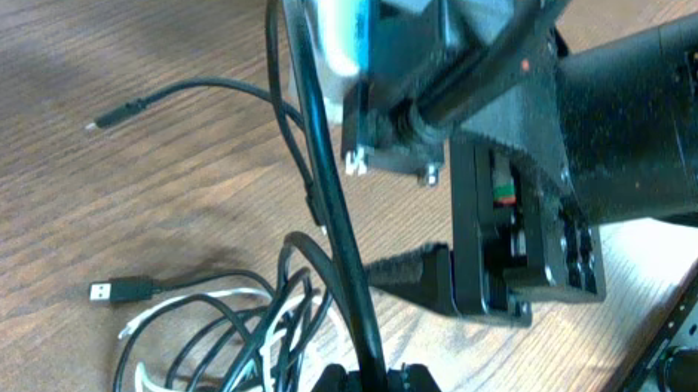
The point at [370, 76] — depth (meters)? Roughly 0.102 m.
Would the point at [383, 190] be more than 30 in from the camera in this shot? No.
